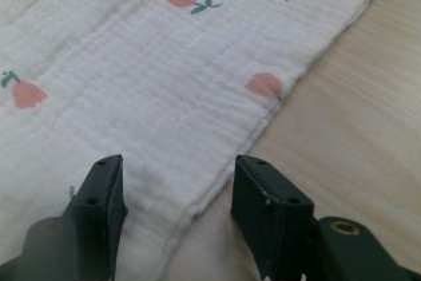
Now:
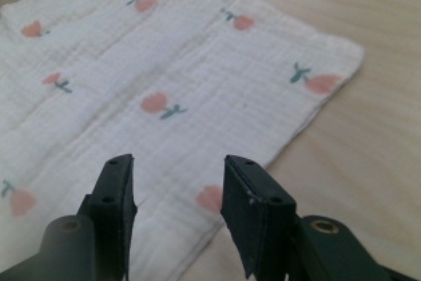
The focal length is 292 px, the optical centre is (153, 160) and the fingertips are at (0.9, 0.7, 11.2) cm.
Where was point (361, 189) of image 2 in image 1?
[382, 153]
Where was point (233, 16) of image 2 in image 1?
out of view
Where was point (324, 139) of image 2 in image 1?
[338, 94]
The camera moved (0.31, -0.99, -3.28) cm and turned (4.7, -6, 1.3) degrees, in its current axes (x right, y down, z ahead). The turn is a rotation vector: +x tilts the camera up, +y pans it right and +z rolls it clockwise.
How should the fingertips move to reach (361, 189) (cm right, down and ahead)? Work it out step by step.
Match in image 1: (382, 153)
Lens distortion: small
Without the rotation = (382, 153) rotated by (-4.7, 6, -1.3) degrees = (436, 171)
Shift in x = 436 - 361 = 75 px
Pixels from centre = 436 - 153 = 283 px
Depth = (focal length × move right - pixels from centre × move ahead) / shift = (292 × 0.31 - 283 × (-3.28)) / 75 = (90.52 - (-928.24)) / 75 = 1018.76 / 75 = 13.6 cm
Right of the camera = (x - centre x) × depth / focal length = (361 - 153) × 13.6 / 292 = 9.7 cm
Down from the camera = (y - centre y) × depth / focal length = (189 - 160) × 13.6 / 292 = 1.4 cm
From the fingertips = (right, down, depth) - fingertips = (9.7, 1.4, 13.6) - (0.9, 0.7, 11.2) = (8.8, 0.7, 2.4) cm
Would the fingertips close on that exact spot? no
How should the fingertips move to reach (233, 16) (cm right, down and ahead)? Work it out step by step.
Match in image 1: out of view, so can't triangulate
Depth ≈ 21.5 cm
Right of the camera = (x - centre x) × depth / focal length = (233 - 153) × 21.5 / 292 = 5.9 cm
Down from the camera = (y - centre y) × depth / focal length = (16 - 160) × 21.5 / 292 = -10.6 cm
From the fingertips = (right, down, depth) - fingertips = (5.9, -10.6, 21.5) - (0.9, 0.7, 11.2) = (5.0, -11.3, 10.3) cm
Would the fingertips close on that exact spot? no
